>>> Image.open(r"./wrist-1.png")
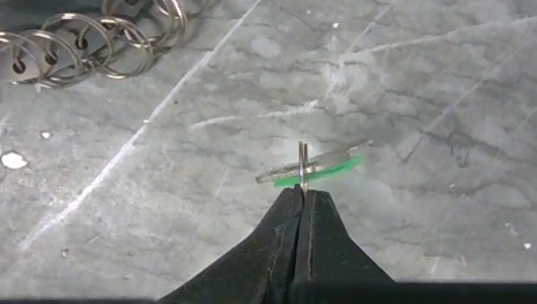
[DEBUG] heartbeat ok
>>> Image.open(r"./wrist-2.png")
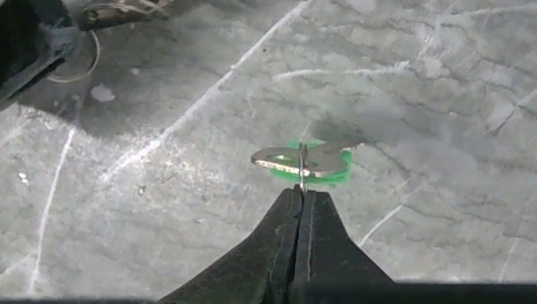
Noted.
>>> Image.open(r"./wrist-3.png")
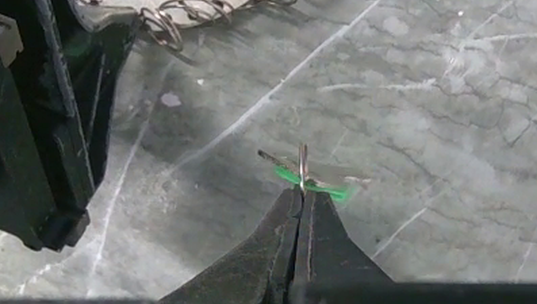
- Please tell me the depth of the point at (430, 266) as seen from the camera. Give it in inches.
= 9.0
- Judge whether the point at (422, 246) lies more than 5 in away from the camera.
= Yep.
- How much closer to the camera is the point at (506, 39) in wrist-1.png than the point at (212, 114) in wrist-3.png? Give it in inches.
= 2.0
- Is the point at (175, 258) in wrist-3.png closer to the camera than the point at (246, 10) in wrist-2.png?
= Nope.
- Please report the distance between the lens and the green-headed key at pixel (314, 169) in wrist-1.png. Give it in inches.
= 8.3
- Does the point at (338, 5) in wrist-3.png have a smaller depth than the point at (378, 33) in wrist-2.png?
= Nope.
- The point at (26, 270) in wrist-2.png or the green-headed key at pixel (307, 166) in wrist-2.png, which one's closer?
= green-headed key at pixel (307, 166) in wrist-2.png
